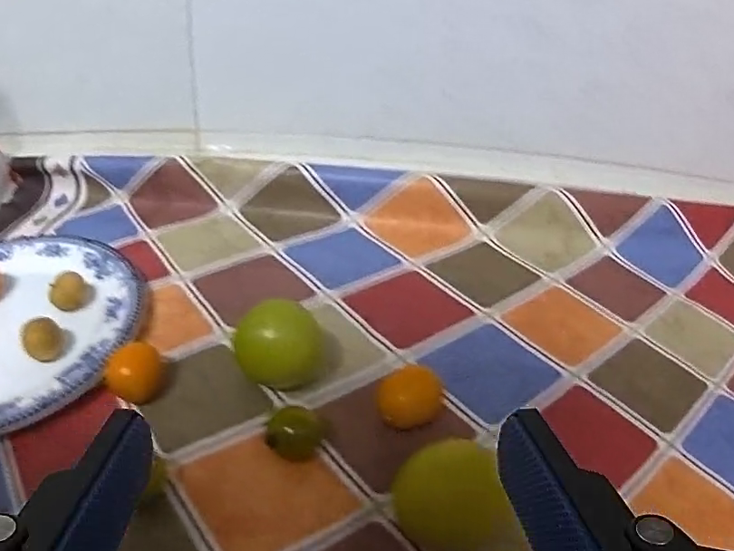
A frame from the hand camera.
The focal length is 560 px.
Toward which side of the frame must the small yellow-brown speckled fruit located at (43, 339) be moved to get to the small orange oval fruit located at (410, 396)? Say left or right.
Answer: Right.
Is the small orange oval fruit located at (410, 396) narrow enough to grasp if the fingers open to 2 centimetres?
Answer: No.
